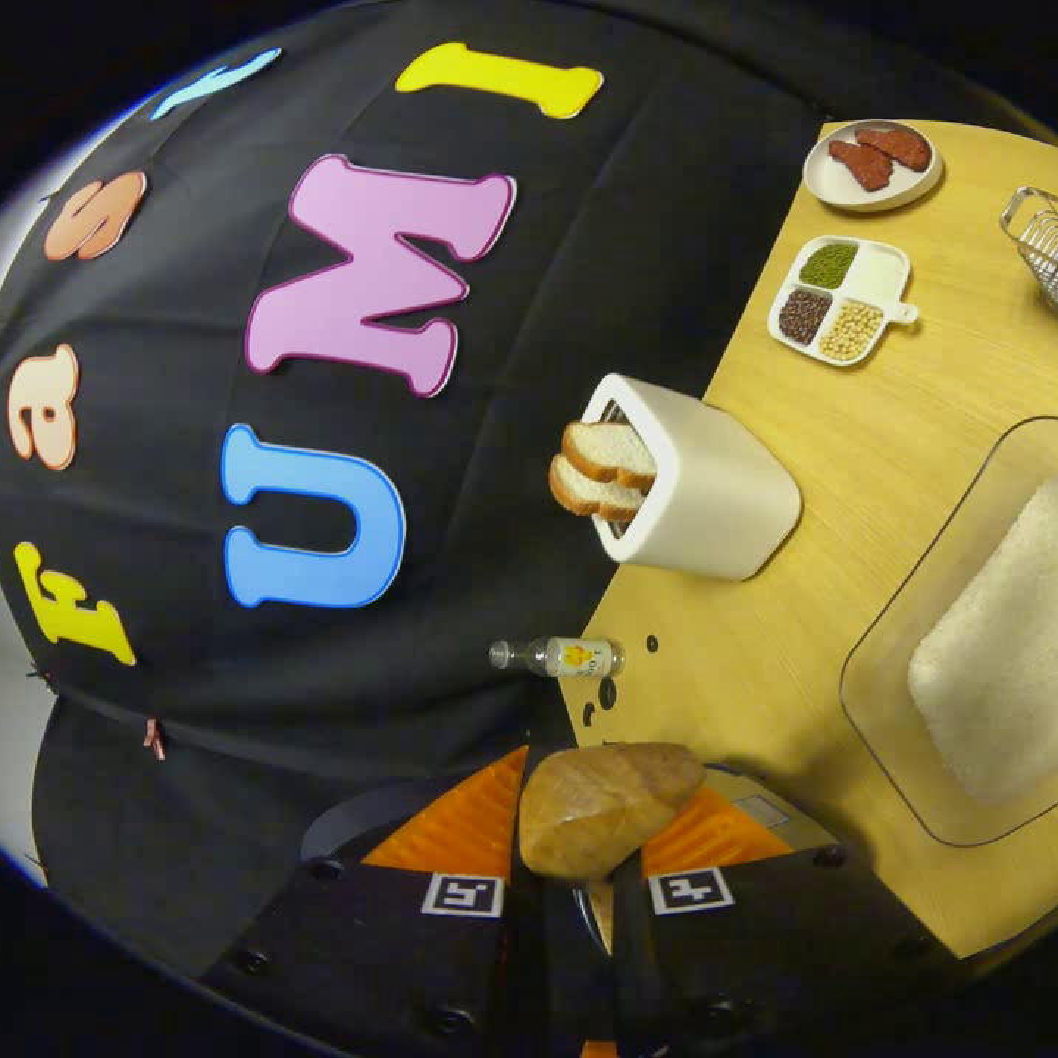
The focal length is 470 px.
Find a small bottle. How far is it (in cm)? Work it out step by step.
Position in the image: (556, 656)
Edges: (490, 657), (622, 657)
Apparent size = 622 - 490 = 132 px
Actual size ≈ 18.4 cm
Distance = focal length × actual size / apparent size = 470 × 18.4 / 132 = 65.5 cm
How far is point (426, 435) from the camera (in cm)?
60.0
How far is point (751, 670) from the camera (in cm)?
43.4
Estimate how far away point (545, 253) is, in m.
0.510
